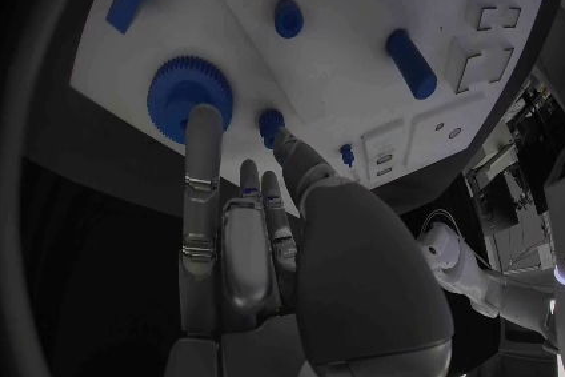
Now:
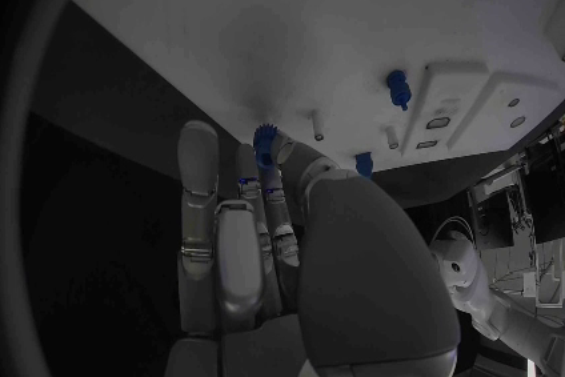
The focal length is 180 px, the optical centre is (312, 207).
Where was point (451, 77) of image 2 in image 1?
[377, 138]
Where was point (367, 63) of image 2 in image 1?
[325, 148]
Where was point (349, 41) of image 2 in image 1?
[312, 143]
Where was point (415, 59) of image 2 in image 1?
[352, 136]
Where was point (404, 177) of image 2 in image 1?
[384, 193]
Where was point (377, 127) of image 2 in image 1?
[345, 172]
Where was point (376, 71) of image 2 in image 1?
[331, 149]
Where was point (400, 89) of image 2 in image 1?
[346, 156]
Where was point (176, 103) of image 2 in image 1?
[222, 184]
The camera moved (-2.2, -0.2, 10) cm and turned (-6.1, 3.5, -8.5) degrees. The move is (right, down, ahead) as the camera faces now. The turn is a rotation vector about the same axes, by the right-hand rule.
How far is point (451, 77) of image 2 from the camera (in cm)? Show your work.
Same point in image 1: (377, 138)
Lens distortion: too large to triangulate
Estimated depth ≈ 8.8 cm
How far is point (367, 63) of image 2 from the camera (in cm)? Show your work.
Same point in image 1: (325, 148)
Lens distortion: too large to triangulate
Estimated depth ≈ 9.5 cm
